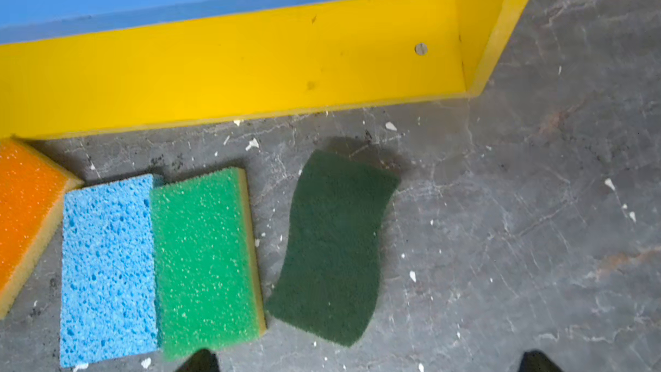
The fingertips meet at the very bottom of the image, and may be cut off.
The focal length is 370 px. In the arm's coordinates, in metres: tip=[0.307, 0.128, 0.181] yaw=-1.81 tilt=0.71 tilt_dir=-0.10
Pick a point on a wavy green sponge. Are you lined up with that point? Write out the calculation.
Wavy green sponge: pixel (330, 248)
Spot straight below the gripper: (394, 293)
Error right in the picture: about -0.041 m
Error up in the picture: about 0.029 m
Picture right, in the arm's axes = (cos(yaw), sin(yaw)) = (cos(-1.81), sin(-1.81)) = (-0.237, -0.972)
Picture up, in the arm's axes = (-sin(yaw), cos(yaw)) = (0.972, -0.237)
Move = error right * picture right + error up * picture up = -0.041 * (-0.237, -0.972) + 0.029 * (0.972, -0.237) = (0.038, 0.033) m
Target = tip + move = (0.307, 0.128) + (0.038, 0.033) = (0.345, 0.161) m
Distance to move = sqrt(0.038^2 + 0.033^2) = 0.050 m
Lined up (within 0.02 m)? 0.050 >= 0.02, so no
